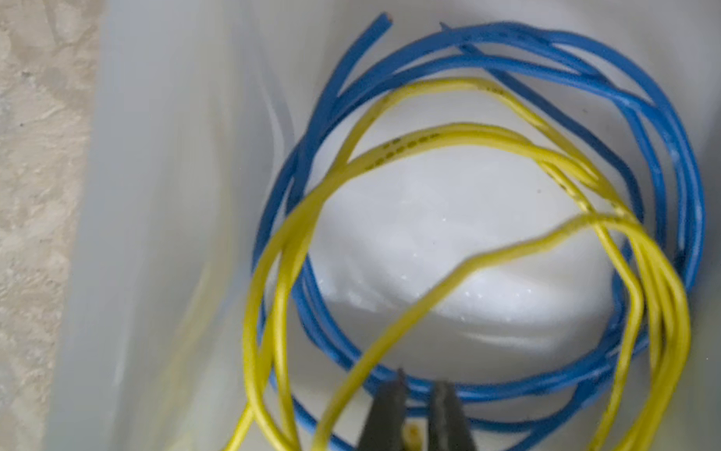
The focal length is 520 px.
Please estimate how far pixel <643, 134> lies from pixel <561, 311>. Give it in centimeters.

I get 5.1 centimeters.

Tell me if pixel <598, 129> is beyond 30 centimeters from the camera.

No

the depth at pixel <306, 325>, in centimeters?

14.2 centimeters or so.

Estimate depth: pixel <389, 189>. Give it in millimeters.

133 millimeters or so.

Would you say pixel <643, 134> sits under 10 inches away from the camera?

Yes

